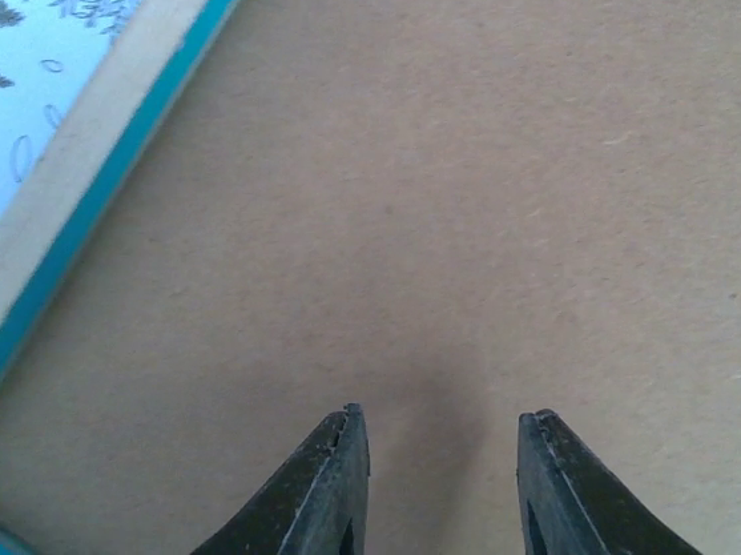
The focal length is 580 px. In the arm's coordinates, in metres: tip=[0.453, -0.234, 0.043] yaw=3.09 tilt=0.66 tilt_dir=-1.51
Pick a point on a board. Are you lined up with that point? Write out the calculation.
Board: pixel (609, 156)
Where the gripper would land if lowered straight down: (454, 423)
Error right in the image ≈ 0.037 m
Error up in the image ≈ 0.059 m
Image right, in the arm's axes = (cos(yaw), sin(yaw)) = (cos(3.09), sin(3.09)) = (-0.999, 0.052)
Image up, in the arm's axes = (-sin(yaw), cos(yaw)) = (-0.052, -0.999)
Move = error right · image right + error up · image up = 0.037 · (-0.999, 0.052) + 0.059 · (-0.052, -0.999) = (-0.040, -0.057) m
New position = tip + move = (0.453, -0.234) + (-0.040, -0.057) = (0.413, -0.291) m
Distance to move = √((-0.040)² + (-0.057)²) = 0.070 m
Lined up (within 0.02 m)? 0.070 ≥ 0.02, so no
